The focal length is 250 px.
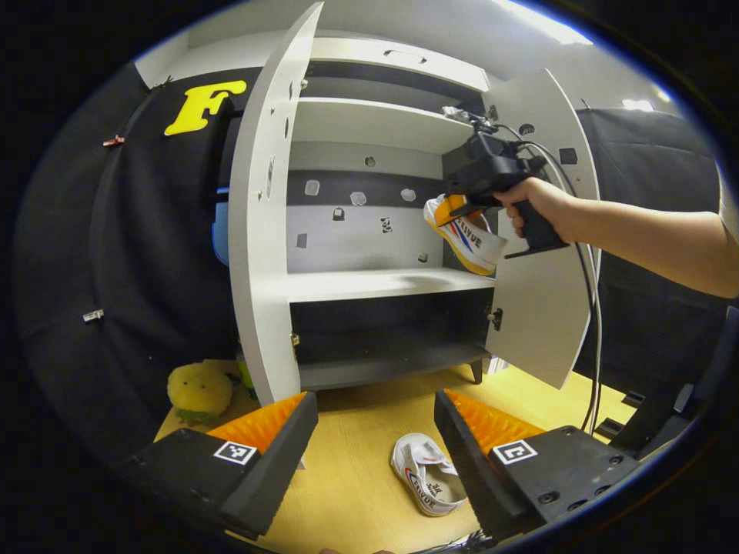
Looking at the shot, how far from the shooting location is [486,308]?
22.60 inches

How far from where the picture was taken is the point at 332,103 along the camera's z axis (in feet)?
1.335

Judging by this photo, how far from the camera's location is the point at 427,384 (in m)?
0.609

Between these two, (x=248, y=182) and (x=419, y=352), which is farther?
(x=419, y=352)

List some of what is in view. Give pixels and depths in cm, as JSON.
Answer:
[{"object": "shoe cabinet", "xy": [375, 231], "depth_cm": 71.9}, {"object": "yellow plush toy", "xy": [199, 391], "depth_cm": 40.9}, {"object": "wooden floor", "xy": [359, 462], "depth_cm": 34.1}]

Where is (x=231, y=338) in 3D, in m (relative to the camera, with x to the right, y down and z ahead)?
(-0.462, 0.232, 0.707)

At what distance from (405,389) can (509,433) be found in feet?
1.887

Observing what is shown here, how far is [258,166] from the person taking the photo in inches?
6.39

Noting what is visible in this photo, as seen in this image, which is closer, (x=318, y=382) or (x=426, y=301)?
(x=318, y=382)

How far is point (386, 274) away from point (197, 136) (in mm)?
842

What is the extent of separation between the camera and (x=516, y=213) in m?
0.260

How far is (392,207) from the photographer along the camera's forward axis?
0.720 meters

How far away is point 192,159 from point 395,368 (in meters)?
0.931

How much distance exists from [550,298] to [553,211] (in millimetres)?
258

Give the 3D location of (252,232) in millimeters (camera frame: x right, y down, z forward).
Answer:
(-87, -38, 167)

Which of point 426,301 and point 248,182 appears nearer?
point 248,182

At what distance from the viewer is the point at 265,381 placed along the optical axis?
17.5 cm

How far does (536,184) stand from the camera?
220mm
